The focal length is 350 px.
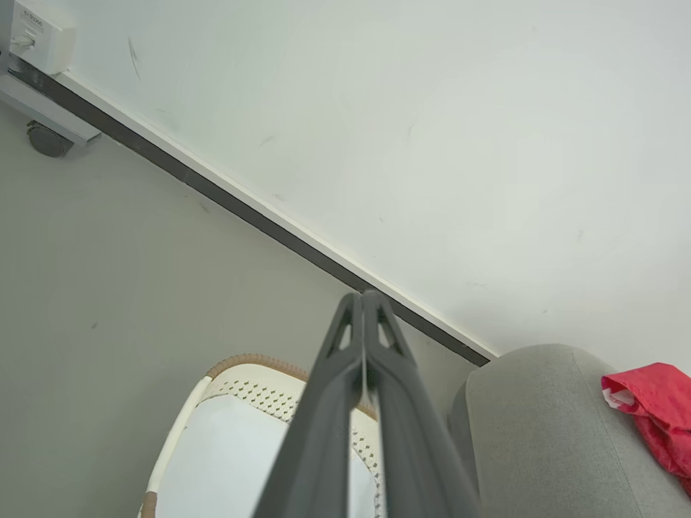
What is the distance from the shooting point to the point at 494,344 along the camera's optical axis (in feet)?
3.117

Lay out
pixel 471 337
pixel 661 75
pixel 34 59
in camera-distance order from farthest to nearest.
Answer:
1. pixel 471 337
2. pixel 34 59
3. pixel 661 75

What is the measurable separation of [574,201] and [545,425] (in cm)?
43.3

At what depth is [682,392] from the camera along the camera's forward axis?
0.472 m

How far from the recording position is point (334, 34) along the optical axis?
0.578 m

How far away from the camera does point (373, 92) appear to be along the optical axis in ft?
2.038

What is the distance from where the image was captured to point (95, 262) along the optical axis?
1.784 ft

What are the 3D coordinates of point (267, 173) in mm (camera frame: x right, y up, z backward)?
(-160, 178, -738)

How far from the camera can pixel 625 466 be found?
0.440 metres

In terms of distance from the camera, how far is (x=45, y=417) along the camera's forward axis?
1.280ft

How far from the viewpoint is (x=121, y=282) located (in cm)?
54.9

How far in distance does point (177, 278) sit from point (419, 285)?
53.7 cm

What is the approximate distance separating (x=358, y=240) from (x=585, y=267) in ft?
1.694

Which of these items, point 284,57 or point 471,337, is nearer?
point 284,57

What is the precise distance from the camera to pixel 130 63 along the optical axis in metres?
0.644

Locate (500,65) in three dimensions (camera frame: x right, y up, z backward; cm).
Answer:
(25.3, 31.6, -57.0)

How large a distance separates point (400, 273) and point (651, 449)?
547 millimetres

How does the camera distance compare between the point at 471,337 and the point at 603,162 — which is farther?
the point at 471,337

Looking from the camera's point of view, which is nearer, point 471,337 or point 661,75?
point 661,75

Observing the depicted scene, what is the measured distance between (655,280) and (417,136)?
64.6 cm

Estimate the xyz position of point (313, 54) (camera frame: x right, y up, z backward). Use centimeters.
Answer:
(-5.3, 34.4, -59.9)

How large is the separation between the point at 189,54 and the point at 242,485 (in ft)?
2.251

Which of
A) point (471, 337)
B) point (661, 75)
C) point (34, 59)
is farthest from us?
point (471, 337)
